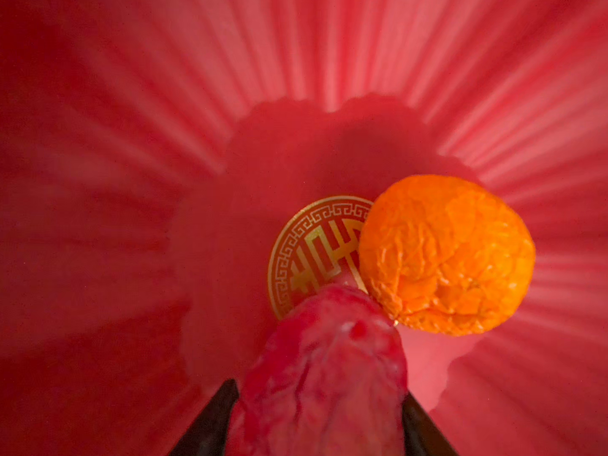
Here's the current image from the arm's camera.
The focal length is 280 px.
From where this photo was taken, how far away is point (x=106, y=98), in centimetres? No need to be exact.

8

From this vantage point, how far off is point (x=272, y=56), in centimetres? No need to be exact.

10

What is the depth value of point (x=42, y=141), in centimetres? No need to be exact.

8

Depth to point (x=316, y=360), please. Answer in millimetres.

68

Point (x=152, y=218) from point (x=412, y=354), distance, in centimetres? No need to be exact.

11

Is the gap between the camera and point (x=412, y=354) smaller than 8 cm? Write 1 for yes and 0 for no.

0

